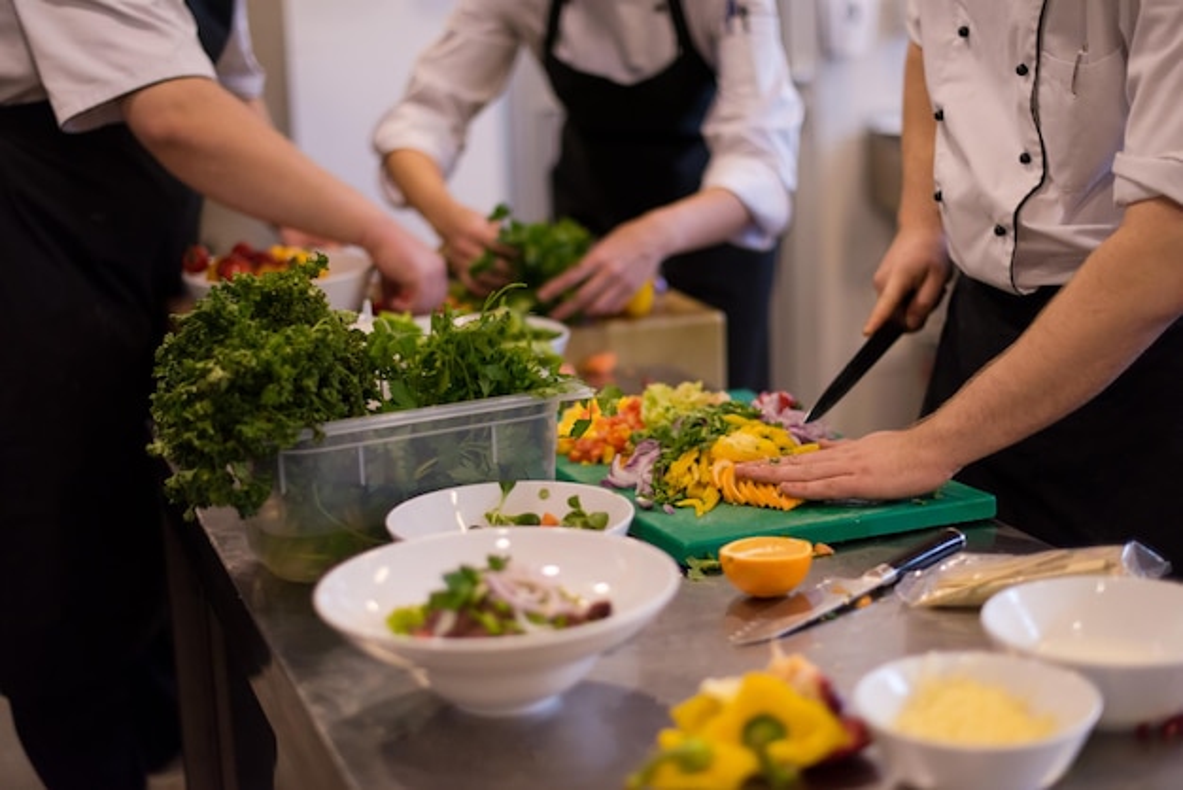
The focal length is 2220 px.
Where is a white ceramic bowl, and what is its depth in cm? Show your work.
Location: (499, 656)
Edges: (325, 618), (666, 603)
Span in the image = sqrt((666 - 325)^2 + (618 - 603)^2) = 341 px
Actual span: about 20.7 cm
Distance from the camera = focal length * actual span / span in the image = 2220 * 20.7 / 341 = 134.8 cm
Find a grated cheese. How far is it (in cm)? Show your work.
Location: (970, 713)
Edges: (904, 705), (1055, 724)
Span in the image = sqrt((1055 - 904)^2 + (724 - 705)^2) = 152 px
Actual span: about 8.5 cm
Distance from the camera = focal length * actual span / span in the image = 2220 * 8.5 / 152 = 124.1 cm
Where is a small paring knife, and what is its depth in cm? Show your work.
Location: (849, 588)
Edges: (732, 643), (964, 535)
Span in the image = sqrt((964 - 732)^2 + (643 - 535)^2) = 256 px
Actual span: about 17.3 cm
Distance from the camera = focal length * actual span / span in the image = 2220 * 17.3 / 256 = 150.0 cm
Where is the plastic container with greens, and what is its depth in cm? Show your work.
Location: (342, 412)
Edges: (154, 420), (588, 394)
Span in the image = sqrt((588 - 154)^2 + (420 - 394)^2) = 435 px
Actual span: about 30.7 cm
Distance from the camera = focal length * actual span / span in the image = 2220 * 30.7 / 435 = 156.7 cm
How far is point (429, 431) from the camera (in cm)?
159.2
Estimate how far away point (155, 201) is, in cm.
219.8
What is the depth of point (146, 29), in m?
2.010
